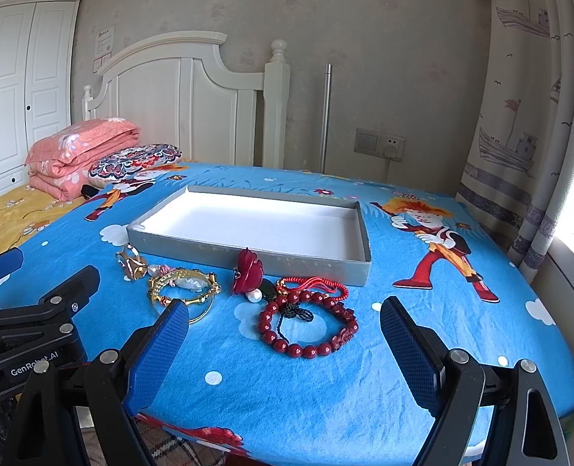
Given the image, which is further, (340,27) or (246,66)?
(246,66)

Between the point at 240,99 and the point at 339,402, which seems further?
the point at 240,99

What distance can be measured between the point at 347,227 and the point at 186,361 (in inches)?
11.35

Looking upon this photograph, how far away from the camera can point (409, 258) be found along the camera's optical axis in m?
0.328

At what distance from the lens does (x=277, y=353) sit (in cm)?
19.6

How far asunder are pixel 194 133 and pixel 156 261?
946mm

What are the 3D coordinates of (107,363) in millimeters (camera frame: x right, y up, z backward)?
(-55, -41, -62)

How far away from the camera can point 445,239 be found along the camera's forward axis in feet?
1.253

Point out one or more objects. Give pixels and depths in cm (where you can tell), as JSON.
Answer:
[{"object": "shallow grey tray", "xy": [353, 268], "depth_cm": 26.2}, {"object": "dark red bead bracelet", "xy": [309, 329]}, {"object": "red flower clip", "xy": [248, 277], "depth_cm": 23.6}, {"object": "blue cartoon cloth", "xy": [359, 393], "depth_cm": 16.3}, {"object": "red cord", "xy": [314, 284]}]

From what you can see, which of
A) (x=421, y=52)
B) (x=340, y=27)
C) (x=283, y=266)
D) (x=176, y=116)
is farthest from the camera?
(x=176, y=116)

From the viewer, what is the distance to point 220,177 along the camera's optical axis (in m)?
0.570

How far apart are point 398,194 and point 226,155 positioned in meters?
0.739

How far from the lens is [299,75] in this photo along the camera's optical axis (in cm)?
85.4

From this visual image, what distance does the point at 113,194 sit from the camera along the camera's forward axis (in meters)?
0.471

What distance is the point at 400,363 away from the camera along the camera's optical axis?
88 millimetres

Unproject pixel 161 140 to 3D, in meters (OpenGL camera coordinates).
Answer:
(-0.613, 0.454, -1.153)

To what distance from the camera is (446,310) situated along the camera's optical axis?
23.9cm

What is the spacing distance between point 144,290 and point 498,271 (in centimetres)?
46.6
